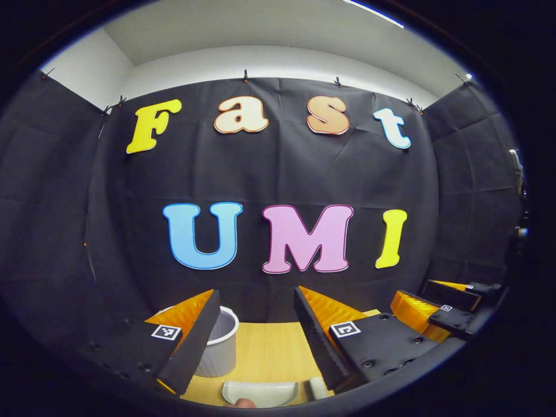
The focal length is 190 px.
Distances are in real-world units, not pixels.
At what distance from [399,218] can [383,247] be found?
0.472 feet

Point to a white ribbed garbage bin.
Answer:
(225, 347)

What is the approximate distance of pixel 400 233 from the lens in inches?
24.89

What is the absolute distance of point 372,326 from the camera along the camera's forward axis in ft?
0.220

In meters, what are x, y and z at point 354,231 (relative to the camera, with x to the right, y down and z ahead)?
(0.280, 0.093, 0.626)

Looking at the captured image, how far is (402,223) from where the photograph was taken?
63.1 centimetres

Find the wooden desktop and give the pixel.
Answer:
(267, 353)

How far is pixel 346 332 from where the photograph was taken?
0.067 metres

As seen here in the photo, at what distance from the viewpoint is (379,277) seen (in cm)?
64.1

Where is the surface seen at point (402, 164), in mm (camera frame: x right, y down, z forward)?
(537, -210, 636)

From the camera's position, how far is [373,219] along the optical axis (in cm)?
62.8

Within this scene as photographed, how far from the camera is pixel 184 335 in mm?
65

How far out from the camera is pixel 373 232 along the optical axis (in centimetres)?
63.0

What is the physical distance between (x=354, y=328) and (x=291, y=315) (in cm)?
69.0
